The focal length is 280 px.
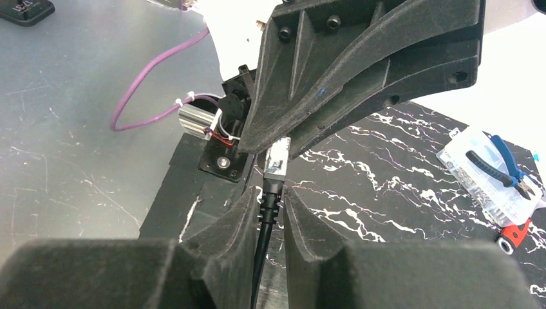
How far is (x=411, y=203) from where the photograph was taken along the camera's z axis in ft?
1.742

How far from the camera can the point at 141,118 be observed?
45.4 centimetres

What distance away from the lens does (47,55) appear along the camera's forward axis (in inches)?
18.30

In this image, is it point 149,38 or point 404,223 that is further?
point 149,38

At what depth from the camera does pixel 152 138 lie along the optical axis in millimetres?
443

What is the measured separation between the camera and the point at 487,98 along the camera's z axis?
661mm

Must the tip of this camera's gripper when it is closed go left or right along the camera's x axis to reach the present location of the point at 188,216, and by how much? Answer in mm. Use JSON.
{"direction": "left", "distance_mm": 114}

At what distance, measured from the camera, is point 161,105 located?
18.83 inches

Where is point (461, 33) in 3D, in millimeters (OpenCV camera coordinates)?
(86, -57, 126)

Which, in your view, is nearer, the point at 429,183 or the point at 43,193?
the point at 43,193

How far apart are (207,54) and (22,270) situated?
591 millimetres

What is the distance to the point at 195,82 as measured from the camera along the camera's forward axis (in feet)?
1.715

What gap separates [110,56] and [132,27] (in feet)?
0.308

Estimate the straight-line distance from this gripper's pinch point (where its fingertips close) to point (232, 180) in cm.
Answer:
30.1

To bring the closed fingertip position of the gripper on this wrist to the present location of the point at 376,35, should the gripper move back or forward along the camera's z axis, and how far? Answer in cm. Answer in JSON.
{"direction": "back", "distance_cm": 2.9}

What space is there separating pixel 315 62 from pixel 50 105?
0.457 metres

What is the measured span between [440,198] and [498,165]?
0.160m

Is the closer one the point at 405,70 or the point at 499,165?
the point at 405,70

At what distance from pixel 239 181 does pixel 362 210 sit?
0.222m

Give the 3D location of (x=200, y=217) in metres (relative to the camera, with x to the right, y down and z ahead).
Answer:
(-0.106, 0.088, 0.404)

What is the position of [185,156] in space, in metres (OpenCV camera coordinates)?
(-0.139, -0.002, 0.443)

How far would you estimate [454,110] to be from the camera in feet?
2.328

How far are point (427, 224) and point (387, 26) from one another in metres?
0.500

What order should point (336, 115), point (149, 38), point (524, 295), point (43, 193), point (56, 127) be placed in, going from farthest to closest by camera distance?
point (149, 38) → point (56, 127) → point (43, 193) → point (336, 115) → point (524, 295)

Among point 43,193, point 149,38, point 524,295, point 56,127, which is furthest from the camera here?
point 149,38

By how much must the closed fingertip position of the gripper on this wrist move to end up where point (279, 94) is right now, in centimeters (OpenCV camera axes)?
(1.1, -5.1, 0.0)

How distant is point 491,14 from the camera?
0.134m
